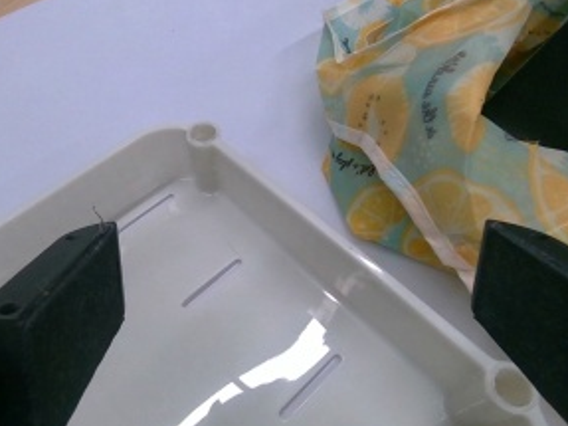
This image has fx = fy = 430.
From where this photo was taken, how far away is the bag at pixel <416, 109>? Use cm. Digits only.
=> 18.8
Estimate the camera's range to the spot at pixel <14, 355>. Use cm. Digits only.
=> 6.0
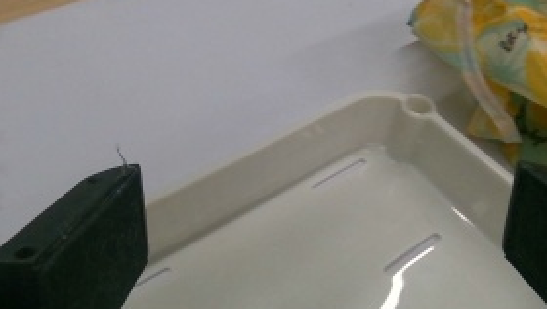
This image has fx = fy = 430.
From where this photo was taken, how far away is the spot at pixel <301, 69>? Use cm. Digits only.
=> 28.4
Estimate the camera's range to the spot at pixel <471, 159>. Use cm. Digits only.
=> 19.4
